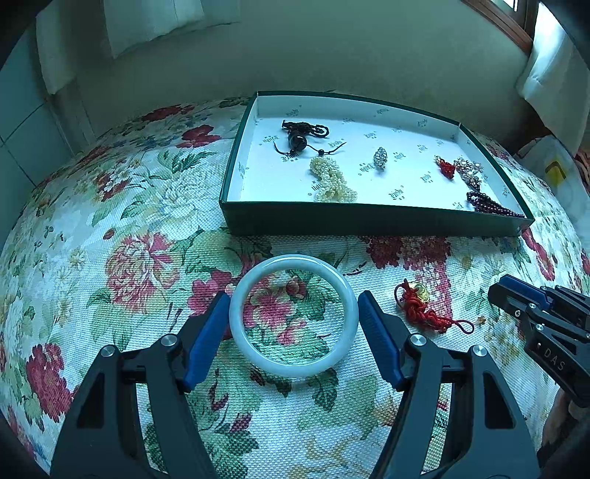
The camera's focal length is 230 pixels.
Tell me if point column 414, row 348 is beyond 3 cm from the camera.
yes
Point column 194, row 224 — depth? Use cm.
around 16.8 cm
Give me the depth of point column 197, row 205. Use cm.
around 17.9 cm
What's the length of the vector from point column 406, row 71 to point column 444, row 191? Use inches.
around 14.1 in
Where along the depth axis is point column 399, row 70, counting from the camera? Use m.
around 0.355 m
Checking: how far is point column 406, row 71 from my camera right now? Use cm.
around 35.6 cm
